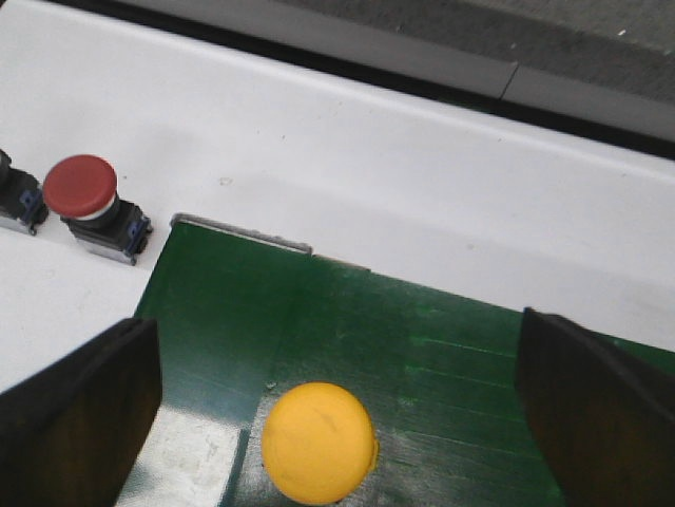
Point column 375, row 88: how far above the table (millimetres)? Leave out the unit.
0
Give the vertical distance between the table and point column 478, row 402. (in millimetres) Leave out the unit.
66
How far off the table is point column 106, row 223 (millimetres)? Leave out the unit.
46
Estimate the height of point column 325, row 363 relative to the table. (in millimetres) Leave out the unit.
66
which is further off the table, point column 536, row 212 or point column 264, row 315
point column 264, row 315
